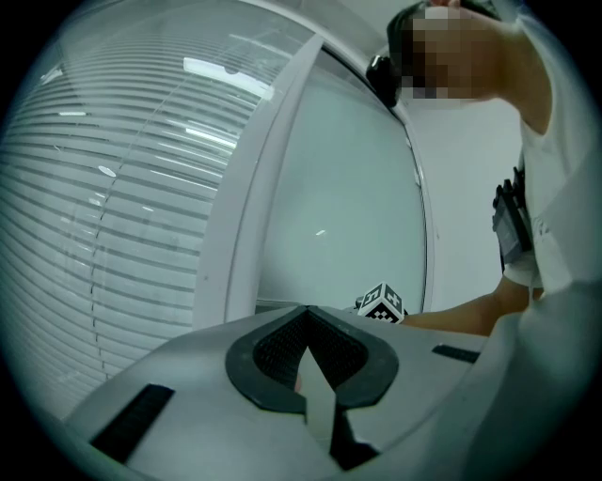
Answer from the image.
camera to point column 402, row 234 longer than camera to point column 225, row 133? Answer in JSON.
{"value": true}
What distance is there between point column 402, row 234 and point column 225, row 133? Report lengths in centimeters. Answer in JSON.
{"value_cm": 62.8}
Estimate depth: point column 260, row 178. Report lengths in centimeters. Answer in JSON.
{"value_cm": 17.6}
